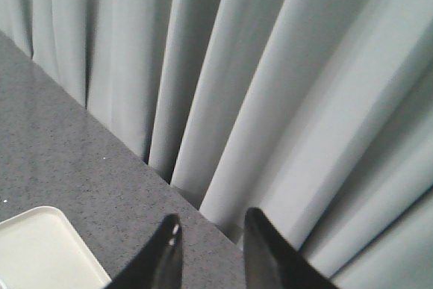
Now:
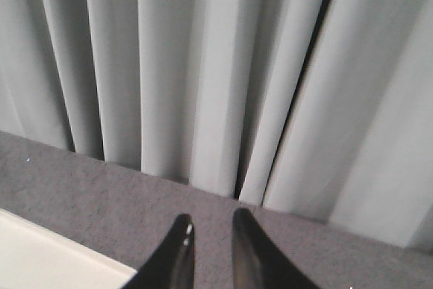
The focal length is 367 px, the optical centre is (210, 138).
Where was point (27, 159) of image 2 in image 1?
[104, 157]
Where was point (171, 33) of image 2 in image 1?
[281, 106]
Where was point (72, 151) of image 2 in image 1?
[146, 162]
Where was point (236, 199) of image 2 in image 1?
hidden
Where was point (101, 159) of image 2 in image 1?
[168, 182]
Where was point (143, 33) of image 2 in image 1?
[251, 98]
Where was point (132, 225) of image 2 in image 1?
hidden
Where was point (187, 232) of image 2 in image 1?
on the gripper
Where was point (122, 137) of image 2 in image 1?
[195, 171]
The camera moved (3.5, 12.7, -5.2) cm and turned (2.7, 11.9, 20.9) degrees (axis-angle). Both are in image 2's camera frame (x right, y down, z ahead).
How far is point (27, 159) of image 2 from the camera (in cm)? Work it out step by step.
Match in image 1: (104, 157)
Lens distortion: small
Corrected for the turn = (104, 157) rotated by (-2.7, -11.9, -20.9) degrees = (35, 231)
Parallax in y = 231 - 159 = 72 px
Pixels from centre = 231 - 138 = 93 px
Depth = (focal length * move down - pixels from centre * move ahead) / parallax = (367 * 12.7 - 93 * (-5.2)) / 72 = (4660.9 - (-483.6)) / 72 = 5144.5 / 72 = 71.5 cm
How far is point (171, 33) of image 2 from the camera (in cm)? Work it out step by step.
Match in image 1: (281, 106)
Lens distortion: small
Corrected for the turn = (281, 106) rotated by (-2.7, -11.9, -20.9) degrees = (193, 114)
Parallax in y = 114 - 33 = 81 px
Pixels from centre = 114 - 138 = -24 px
Depth = (focal length * move down - pixels from centre * move ahead) / parallax = (367 * 12.7 - (-24) * (-5.2)) / 81 = (4660.9 - 124.8) / 81 = 4536.1 / 81 = 56.0 cm
